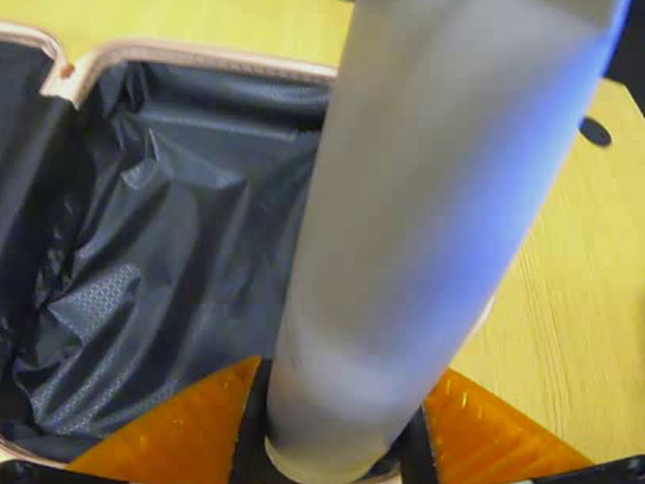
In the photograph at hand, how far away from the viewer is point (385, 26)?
64 mm

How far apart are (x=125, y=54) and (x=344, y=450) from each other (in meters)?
0.312

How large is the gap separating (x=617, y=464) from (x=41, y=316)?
27.8 centimetres

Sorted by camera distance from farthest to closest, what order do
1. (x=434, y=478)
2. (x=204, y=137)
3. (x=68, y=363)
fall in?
1. (x=204, y=137)
2. (x=68, y=363)
3. (x=434, y=478)

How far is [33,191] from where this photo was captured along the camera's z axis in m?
0.250

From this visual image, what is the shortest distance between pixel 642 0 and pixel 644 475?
0.635 m

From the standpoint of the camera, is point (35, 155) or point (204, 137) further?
point (204, 137)

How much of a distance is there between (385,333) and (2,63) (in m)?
0.352

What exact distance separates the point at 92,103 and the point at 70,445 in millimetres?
246

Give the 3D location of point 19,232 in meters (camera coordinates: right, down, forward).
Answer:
(-0.165, 0.002, 0.238)

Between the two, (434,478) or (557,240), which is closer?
(434,478)

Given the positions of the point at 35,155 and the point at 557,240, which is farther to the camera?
the point at 557,240

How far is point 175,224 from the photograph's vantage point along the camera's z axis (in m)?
0.308

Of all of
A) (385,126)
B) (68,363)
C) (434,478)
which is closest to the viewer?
(385,126)

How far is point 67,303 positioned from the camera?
0.262 m

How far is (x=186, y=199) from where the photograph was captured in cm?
31.8

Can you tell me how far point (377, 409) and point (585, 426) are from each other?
0.296 metres

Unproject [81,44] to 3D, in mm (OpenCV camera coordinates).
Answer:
(-222, -190, 379)

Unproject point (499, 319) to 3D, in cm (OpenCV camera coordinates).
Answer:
(12.4, 6.7, 34.0)

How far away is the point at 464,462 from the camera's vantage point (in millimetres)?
96

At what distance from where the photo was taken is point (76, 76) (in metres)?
0.287

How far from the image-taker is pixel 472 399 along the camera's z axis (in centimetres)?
12.3

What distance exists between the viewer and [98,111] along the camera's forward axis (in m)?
0.314
